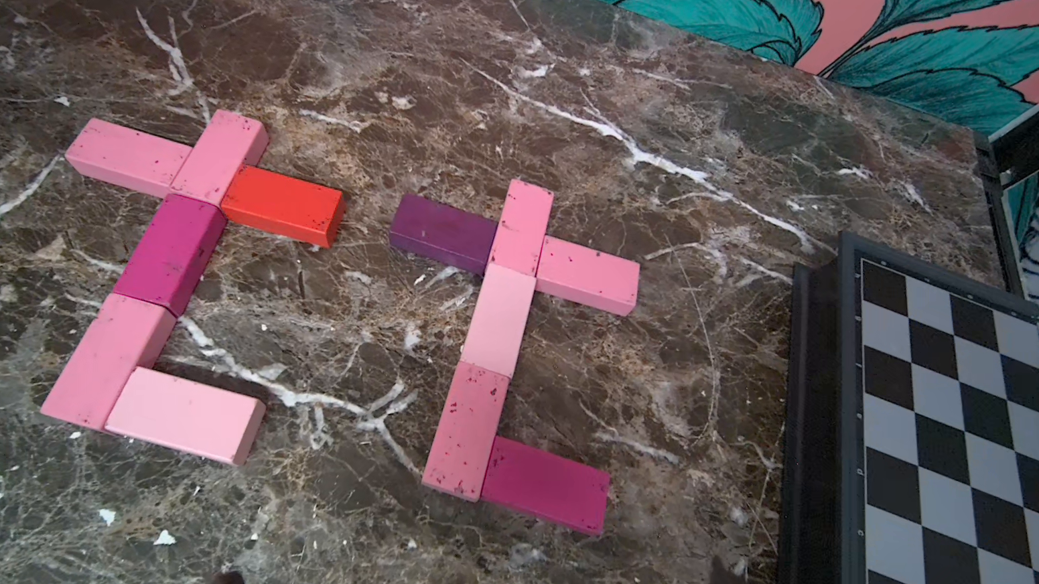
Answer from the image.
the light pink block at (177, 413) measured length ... 2.5 inches
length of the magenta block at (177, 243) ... 2.3 inches
